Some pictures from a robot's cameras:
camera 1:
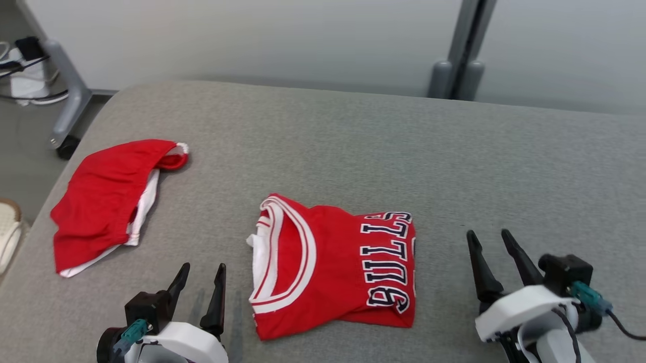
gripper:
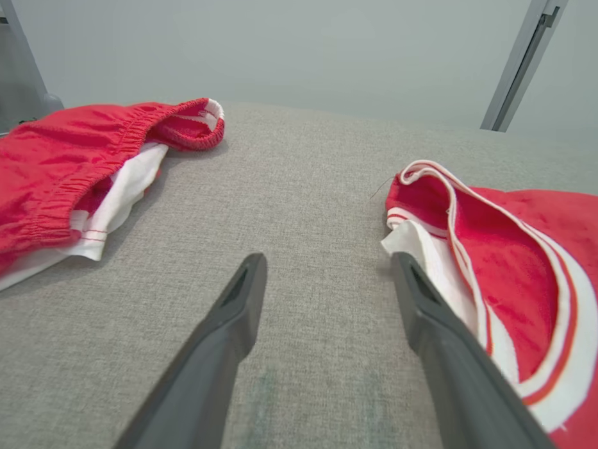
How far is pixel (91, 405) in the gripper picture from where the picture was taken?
0.142 metres
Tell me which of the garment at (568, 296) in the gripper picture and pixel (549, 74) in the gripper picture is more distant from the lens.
pixel (549, 74) in the gripper picture
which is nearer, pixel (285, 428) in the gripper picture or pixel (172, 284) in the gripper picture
pixel (285, 428) in the gripper picture
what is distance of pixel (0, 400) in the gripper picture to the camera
0.144 metres
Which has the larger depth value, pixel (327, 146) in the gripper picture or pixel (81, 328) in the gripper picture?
pixel (327, 146) in the gripper picture
